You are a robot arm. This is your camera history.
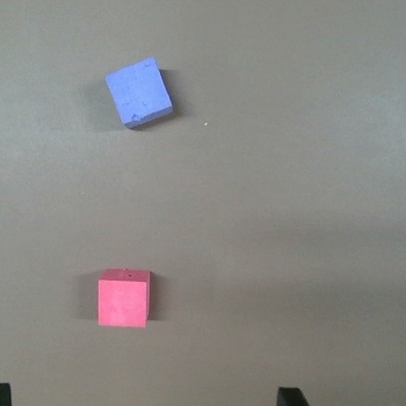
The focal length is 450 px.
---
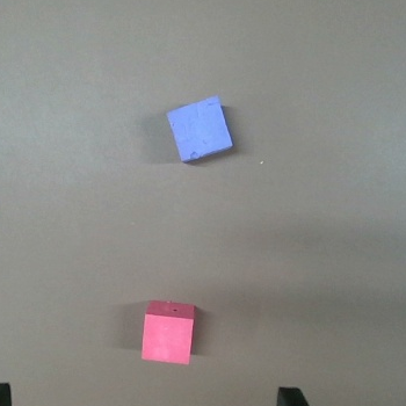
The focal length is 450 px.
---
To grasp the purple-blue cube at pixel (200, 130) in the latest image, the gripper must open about 2.5 inches.
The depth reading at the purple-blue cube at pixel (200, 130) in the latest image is 20.2 inches.
